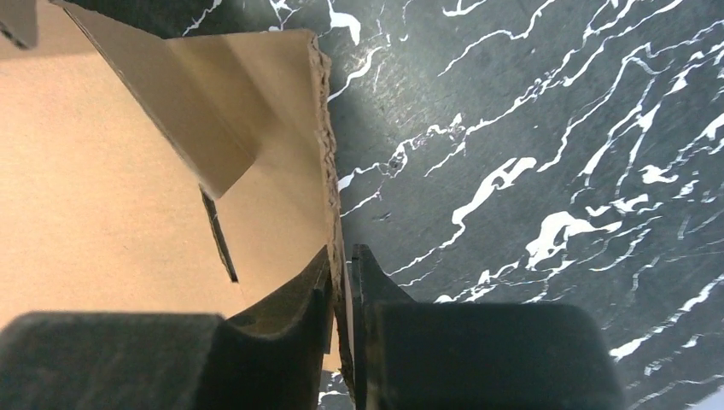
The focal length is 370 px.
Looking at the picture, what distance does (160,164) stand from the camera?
0.562ft

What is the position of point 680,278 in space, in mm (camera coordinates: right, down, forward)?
(209, 46, 240)

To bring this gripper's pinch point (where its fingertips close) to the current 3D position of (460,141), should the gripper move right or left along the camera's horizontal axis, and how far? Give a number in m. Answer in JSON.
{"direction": "right", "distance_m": 0.056}

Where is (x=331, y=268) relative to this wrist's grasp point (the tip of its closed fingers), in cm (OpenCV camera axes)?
(-0.2, 0.2, -2.6)

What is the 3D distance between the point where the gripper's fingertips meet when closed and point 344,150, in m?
0.05

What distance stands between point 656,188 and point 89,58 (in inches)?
11.39

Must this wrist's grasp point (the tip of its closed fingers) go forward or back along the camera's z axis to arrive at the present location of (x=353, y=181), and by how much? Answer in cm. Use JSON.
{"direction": "forward", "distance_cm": 3.7}

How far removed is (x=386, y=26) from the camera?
15.7 centimetres

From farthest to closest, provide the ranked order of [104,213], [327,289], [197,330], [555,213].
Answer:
1. [555,213]
2. [104,213]
3. [327,289]
4. [197,330]

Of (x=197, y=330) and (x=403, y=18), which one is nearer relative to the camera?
(x=197, y=330)

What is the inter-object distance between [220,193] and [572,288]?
0.711ft

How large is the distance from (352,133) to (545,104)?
0.314 ft

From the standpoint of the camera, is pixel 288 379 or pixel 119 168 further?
pixel 119 168

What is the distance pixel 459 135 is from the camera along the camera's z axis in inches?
7.16

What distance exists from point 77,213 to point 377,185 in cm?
14.8

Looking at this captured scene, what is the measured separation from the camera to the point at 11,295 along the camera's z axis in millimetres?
196

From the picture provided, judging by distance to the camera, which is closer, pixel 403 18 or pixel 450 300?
pixel 403 18

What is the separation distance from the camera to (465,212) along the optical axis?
201 millimetres

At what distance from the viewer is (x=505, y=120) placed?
0.18m

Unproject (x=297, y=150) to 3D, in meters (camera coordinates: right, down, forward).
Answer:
(-0.030, -0.027, 0.173)

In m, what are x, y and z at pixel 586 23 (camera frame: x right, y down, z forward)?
(0.101, -0.084, 0.165)

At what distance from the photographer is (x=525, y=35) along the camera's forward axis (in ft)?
0.54

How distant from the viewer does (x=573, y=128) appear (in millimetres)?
187

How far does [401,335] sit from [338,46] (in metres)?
0.15

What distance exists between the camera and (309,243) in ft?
0.64

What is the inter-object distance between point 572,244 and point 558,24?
123 millimetres

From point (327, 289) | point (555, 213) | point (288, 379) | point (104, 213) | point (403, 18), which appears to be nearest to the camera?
point (288, 379)
